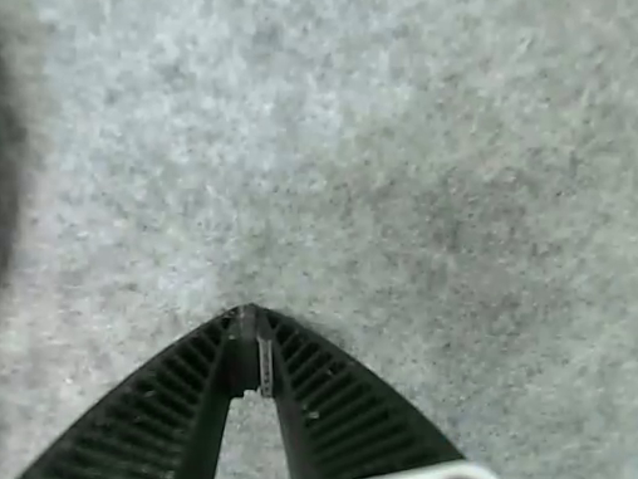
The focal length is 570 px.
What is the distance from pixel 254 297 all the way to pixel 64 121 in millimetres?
50

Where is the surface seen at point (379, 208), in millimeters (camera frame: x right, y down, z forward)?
(12, -6, 113)

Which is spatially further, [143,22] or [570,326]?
[570,326]

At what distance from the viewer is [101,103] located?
10.1 cm

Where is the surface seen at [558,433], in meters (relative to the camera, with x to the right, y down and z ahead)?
(0.055, 0.045, 0.137)

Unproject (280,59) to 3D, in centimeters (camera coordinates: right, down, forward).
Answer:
(-0.7, -3.2, 10.1)

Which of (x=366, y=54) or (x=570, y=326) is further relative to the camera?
(x=570, y=326)

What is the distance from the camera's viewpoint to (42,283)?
0.372ft

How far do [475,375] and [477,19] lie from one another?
0.244ft

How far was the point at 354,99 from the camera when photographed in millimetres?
104

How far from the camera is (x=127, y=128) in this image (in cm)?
10.3

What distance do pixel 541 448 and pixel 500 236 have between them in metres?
0.056

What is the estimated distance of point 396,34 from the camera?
101 millimetres

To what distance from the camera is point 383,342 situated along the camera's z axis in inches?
4.90

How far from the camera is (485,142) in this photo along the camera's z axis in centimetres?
10.9

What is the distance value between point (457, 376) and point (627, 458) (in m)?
0.050

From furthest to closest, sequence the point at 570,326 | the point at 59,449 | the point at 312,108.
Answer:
the point at 570,326 > the point at 312,108 > the point at 59,449

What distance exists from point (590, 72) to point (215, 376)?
0.284 ft

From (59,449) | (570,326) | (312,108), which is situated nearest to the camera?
(59,449)

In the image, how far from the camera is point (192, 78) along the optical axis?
10.1 cm

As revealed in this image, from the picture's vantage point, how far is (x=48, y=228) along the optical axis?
0.109 meters
